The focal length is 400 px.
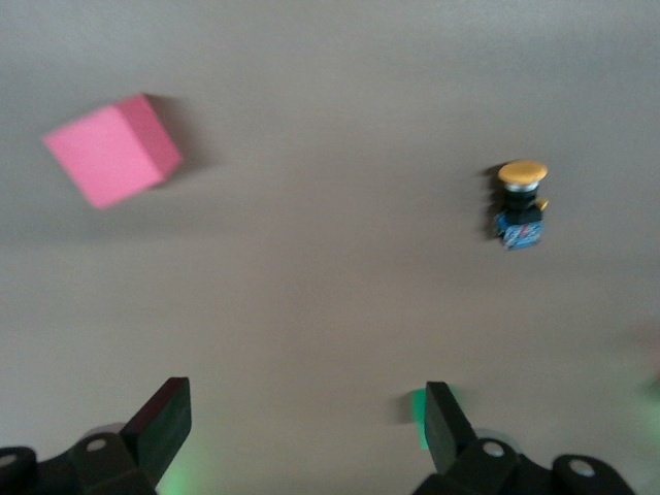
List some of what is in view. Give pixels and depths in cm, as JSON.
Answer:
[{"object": "red cube", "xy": [111, 151], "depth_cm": 28.4}, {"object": "button", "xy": [521, 201], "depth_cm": 36.1}]

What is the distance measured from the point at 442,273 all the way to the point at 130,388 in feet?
1.271

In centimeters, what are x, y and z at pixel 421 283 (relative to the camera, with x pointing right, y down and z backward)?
(9.5, 3.3, -43.1)

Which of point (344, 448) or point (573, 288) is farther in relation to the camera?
point (344, 448)

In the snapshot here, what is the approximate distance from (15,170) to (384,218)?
1.082 ft

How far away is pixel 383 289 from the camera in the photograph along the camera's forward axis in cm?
43.1

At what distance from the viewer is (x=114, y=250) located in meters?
0.385

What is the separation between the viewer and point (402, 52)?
322 mm

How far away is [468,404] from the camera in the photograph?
531 millimetres

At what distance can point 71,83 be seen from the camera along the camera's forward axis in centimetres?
31.4

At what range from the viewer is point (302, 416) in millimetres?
518

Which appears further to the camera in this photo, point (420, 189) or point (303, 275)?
point (303, 275)

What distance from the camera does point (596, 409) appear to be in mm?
556

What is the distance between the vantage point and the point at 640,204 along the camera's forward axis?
1.329 feet

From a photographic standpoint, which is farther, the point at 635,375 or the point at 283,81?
the point at 635,375

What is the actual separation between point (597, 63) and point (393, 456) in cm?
53.0

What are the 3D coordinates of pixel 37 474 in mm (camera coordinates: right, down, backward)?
(-74, 55, -99)

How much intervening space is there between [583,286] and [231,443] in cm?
48.2
